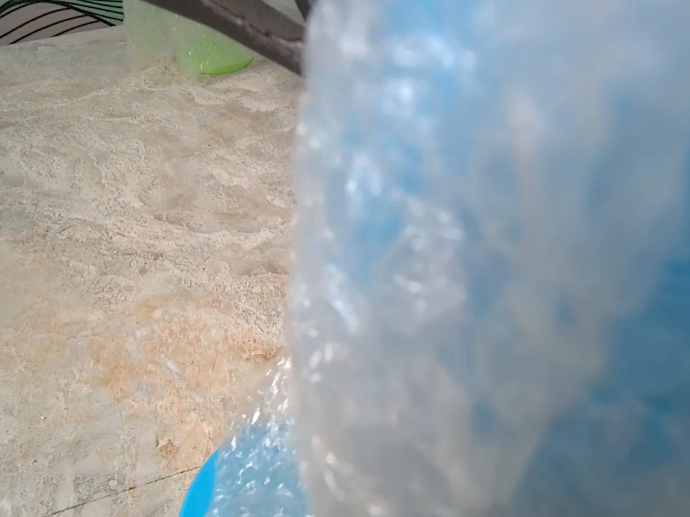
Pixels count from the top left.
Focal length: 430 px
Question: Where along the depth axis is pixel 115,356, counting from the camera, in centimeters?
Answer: Pixel 115,356 sits about 23.8 centimeters away.

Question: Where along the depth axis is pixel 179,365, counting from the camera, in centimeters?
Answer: Pixel 179,365 sits about 23.5 centimeters away.

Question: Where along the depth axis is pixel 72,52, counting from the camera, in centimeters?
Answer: Pixel 72,52 sits about 45.8 centimeters away.

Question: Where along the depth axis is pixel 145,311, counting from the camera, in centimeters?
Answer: Pixel 145,311 sits about 25.7 centimeters away.

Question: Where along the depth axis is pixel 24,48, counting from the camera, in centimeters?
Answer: Pixel 24,48 sits about 45.9 centimeters away.

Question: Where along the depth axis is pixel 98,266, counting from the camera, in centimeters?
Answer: Pixel 98,266 sits about 27.9 centimeters away.

